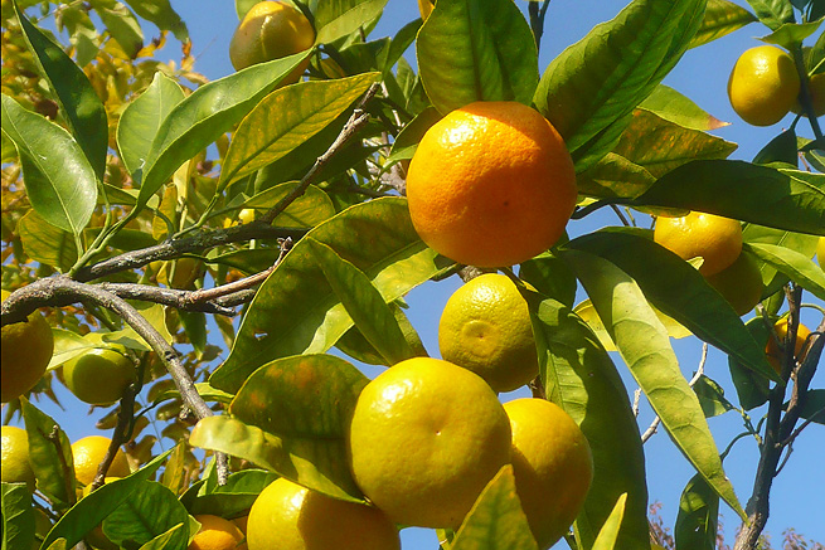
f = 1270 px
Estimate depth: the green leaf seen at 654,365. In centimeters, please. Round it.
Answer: Close to 45 centimeters.
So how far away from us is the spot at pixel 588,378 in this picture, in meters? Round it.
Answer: About 0.48 meters.
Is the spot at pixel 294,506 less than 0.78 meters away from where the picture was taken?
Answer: yep
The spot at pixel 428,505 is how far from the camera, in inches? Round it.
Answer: Approximately 16 inches.
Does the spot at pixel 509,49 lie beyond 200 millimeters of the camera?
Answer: yep
